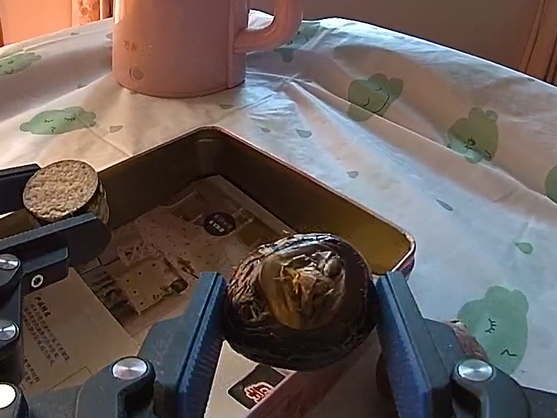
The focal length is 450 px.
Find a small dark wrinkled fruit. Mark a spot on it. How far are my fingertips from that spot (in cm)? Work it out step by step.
Where the fingertips would meet: pixel (301, 290), depth ~ 12.9 cm
Small dark wrinkled fruit: pixel (298, 308), depth ~ 10.2 cm
Ahead = object depth - fingertip depth = 10.2 - 12.9 = -2.7 cm
Right of the fingertips ~ -0.1 cm
Down from the fingertips ~ -0.3 cm
Straight-line distance = sqrt(ahead**2 + right**2 + down**2) = sqrt((-2.7)**2 + (-0.1)**2 + (-0.3)**2) = 2.7 cm
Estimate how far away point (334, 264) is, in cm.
11.0
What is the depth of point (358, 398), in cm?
18.0
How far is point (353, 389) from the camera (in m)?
0.183
